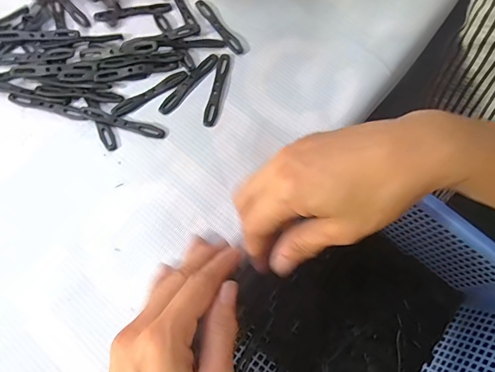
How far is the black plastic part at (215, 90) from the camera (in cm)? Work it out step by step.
Edge pixels: (226, 54), (208, 127)
Actual size ≈ 6.2 cm
Size in the image = √((226 − 208)² + (127 − 54)²) = 75 px
Focal length ≈ 380 px
Depth = focal length × actual size / size in the image = 380 × 6.2 / 75 = 31.4 cm
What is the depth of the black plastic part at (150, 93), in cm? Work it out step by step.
Edge pixels: (112, 114), (187, 73)
Actual size ≈ 7.0 cm
Size in the image = √((187 − 112)² + (114 − 73)²) = 85 px
Depth = focal length × actual size / size in the image = 380 × 7.0 / 85 = 31.3 cm
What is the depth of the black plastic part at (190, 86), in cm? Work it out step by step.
Edge pixels: (216, 55), (161, 113)
Actual size ≈ 6.6 cm
Size in the image = √((216 − 161)² + (113 − 55)²) = 80 px
Depth = focal length × actual size / size in the image = 380 × 6.6 / 80 = 31.4 cm
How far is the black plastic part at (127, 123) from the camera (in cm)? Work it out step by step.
Edge pixels: (79, 110), (166, 135)
Actual size ≈ 7.1 cm
Size in the image = √((166 − 79)² + (135 − 110)²) = 91 px
Depth = focal length × actual size / size in the image = 380 × 7.1 / 91 = 29.6 cm
